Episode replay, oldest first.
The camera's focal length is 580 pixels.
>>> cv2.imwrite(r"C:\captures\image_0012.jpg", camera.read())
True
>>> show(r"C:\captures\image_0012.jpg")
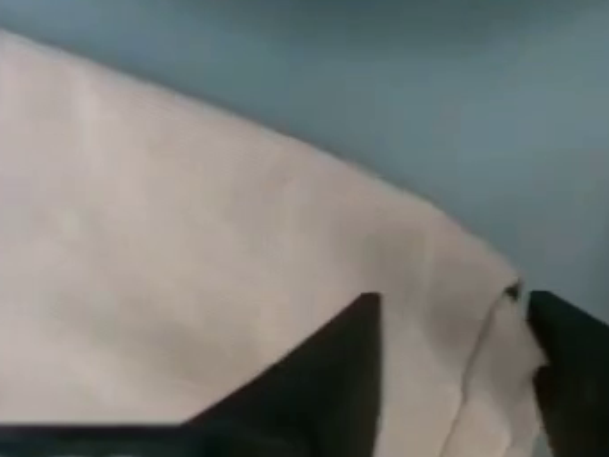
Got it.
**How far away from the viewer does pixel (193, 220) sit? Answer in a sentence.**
That's 13.5 centimetres.

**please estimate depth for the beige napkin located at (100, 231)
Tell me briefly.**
Depth: 14.1 centimetres.

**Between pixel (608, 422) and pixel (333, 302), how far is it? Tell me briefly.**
Looks like 6.5 centimetres.

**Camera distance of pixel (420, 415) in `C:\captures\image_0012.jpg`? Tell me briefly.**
Close to 11.4 centimetres.

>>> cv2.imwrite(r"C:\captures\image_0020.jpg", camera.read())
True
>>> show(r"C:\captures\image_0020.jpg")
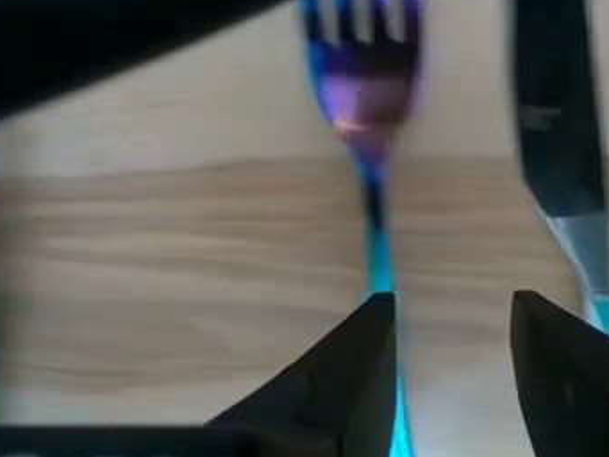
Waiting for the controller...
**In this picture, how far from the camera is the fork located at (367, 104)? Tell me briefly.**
Around 12.8 centimetres.

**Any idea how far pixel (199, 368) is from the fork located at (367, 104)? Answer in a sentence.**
They're about 8.7 centimetres apart.

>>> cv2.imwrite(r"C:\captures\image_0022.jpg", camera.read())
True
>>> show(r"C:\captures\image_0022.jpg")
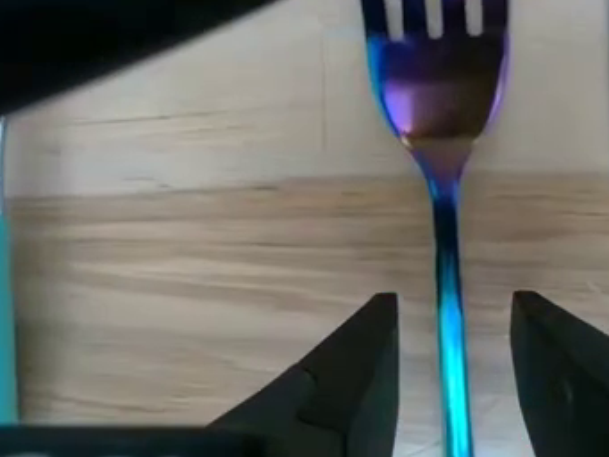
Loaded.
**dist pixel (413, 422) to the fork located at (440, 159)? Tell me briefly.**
Around 6.7 centimetres, point to point.

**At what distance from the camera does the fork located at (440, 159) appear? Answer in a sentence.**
I'd say 10.5 centimetres.

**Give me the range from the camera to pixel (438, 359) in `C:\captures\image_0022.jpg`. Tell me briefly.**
Estimated at 12.7 centimetres.

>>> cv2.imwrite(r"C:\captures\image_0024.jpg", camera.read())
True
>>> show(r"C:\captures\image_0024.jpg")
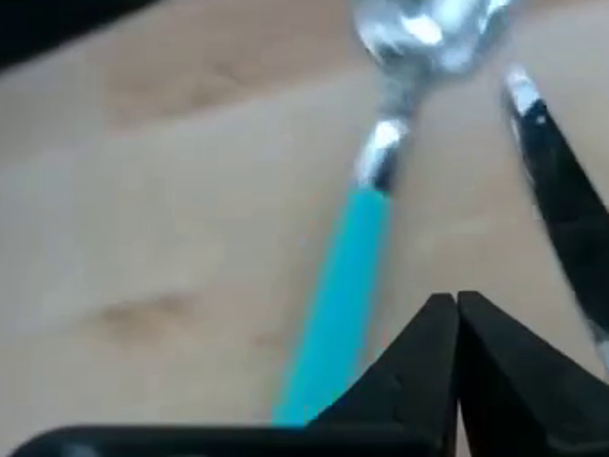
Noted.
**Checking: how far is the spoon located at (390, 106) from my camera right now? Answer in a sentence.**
It's about 14.7 centimetres away.

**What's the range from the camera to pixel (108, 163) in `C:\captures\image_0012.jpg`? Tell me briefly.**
Close to 14.0 centimetres.

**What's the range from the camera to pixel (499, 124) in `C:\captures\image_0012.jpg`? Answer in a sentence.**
It's about 12.6 centimetres away.

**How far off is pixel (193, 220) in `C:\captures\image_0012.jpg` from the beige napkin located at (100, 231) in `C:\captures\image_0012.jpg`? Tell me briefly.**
Roughly 2.2 centimetres in a straight line.

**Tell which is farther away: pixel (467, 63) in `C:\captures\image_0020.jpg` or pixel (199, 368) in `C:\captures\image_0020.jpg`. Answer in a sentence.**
I think pixel (199, 368) in `C:\captures\image_0020.jpg`.

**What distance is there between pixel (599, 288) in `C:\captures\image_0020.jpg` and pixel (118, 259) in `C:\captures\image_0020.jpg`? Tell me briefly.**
About 12.1 centimetres.

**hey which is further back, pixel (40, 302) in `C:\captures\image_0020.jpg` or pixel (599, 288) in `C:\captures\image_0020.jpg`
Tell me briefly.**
Looks like pixel (40, 302) in `C:\captures\image_0020.jpg`.

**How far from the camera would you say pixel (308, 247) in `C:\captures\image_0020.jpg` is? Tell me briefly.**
Approximately 14.5 centimetres.

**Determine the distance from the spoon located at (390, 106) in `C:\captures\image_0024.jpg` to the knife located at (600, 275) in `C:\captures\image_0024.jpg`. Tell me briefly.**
approx 6.9 centimetres

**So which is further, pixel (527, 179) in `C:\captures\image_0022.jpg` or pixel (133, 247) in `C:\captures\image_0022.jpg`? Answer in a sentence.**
Pixel (133, 247) in `C:\captures\image_0022.jpg` is more distant.

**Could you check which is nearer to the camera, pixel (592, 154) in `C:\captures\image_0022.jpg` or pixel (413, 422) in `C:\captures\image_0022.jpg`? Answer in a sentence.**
The nearer one is pixel (592, 154) in `C:\captures\image_0022.jpg`.

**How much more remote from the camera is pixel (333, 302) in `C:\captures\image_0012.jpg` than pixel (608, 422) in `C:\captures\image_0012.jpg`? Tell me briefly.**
5.6 centimetres behind.

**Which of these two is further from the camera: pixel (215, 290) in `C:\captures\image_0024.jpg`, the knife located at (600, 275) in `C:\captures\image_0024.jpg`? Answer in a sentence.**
Pixel (215, 290) in `C:\captures\image_0024.jpg` is further.

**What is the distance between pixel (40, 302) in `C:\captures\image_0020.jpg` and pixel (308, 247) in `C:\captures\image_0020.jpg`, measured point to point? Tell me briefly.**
About 7.3 centimetres.

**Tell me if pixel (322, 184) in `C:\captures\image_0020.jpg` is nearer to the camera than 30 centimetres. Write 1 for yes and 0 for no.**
1

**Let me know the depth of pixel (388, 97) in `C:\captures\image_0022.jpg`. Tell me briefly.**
Roughly 10.3 centimetres.

